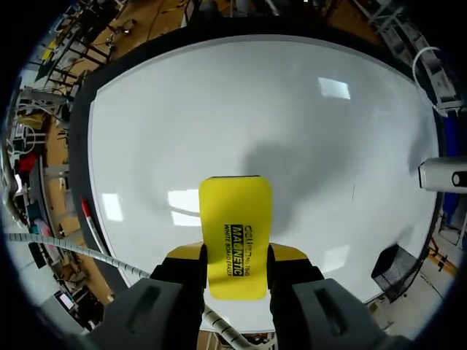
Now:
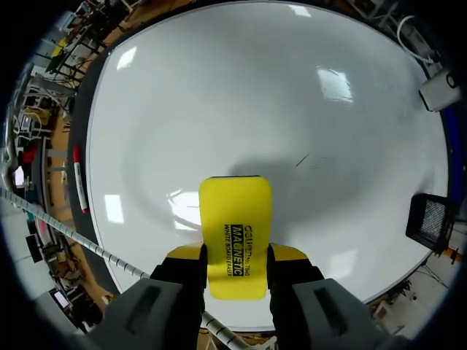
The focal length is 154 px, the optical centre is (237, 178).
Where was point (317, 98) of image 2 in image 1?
[307, 201]
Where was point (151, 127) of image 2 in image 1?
[161, 218]
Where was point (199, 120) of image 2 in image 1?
hidden
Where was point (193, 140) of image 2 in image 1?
[200, 236]
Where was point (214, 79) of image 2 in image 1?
hidden
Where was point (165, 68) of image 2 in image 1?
[158, 153]
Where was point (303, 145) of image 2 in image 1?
[286, 242]
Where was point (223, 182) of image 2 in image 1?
moved
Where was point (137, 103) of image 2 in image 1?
[140, 189]
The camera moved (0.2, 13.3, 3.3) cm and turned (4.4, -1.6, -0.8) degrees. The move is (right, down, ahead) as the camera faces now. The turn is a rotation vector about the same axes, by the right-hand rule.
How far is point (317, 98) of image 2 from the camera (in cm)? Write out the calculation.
In image 1: (307, 201)
Lens distortion: too large to triangulate
Estimated depth ≈ 13.8 cm
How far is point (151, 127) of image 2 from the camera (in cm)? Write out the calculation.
In image 1: (161, 218)
Lens distortion: too large to triangulate
Estimated depth ≈ 16.1 cm
